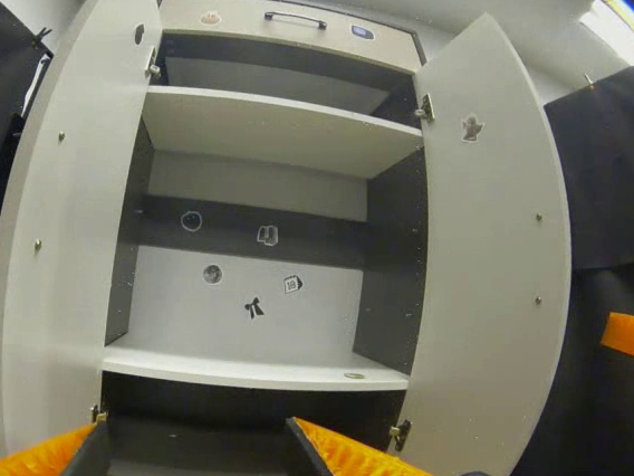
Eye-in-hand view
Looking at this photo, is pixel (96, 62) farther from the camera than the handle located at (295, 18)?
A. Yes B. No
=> B. No
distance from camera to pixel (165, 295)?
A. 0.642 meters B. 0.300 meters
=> A. 0.642 meters
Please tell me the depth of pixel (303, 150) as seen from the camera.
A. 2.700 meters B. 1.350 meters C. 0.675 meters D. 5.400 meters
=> C. 0.675 meters
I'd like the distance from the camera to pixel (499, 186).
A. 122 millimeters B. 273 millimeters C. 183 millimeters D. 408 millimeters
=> D. 408 millimeters
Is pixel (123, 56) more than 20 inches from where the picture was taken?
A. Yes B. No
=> B. No
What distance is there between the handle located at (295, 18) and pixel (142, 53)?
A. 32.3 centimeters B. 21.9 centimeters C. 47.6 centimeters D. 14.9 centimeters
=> A. 32.3 centimeters
